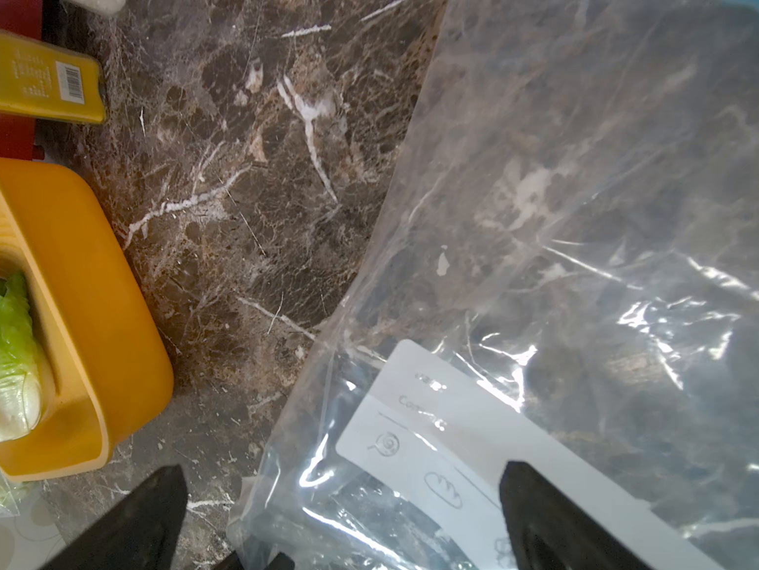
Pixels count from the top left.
Q1. Toward the yellow tray located at [16, 216], does the white label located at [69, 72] need to move up or down in the image?
A1. Down

Q2. Which way — left or right — should the gripper slide to line up with the yellow tray located at [16, 216]?
A2. Left

Q3. To line the gripper up with the white label along the image's horizontal axis, should it move left or right?
A3. Left

